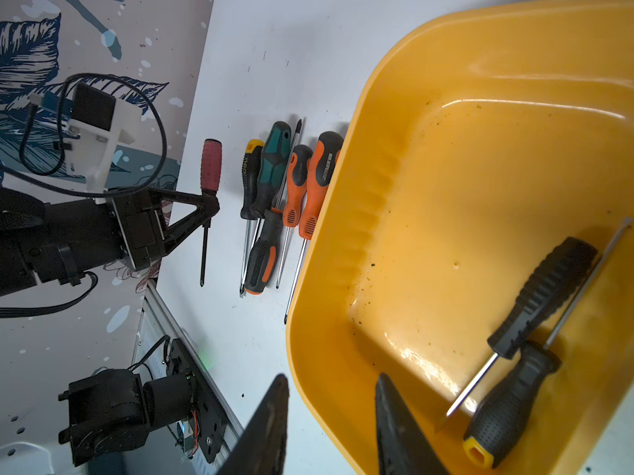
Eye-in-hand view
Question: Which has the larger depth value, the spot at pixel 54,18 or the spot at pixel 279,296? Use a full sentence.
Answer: Between the spot at pixel 54,18 and the spot at pixel 279,296, the one lying at greater depth is the spot at pixel 54,18.

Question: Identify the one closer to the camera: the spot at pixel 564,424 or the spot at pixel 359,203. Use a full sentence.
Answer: Of the spot at pixel 564,424 and the spot at pixel 359,203, nearest the camera position is the spot at pixel 564,424.

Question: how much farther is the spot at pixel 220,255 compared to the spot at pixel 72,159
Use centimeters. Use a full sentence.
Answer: The range offset of the spot at pixel 220,255 beyond the spot at pixel 72,159 is 18.8 cm.

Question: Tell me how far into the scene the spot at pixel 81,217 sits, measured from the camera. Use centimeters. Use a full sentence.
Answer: The spot at pixel 81,217 lies at roughly 21.2 cm from the camera.

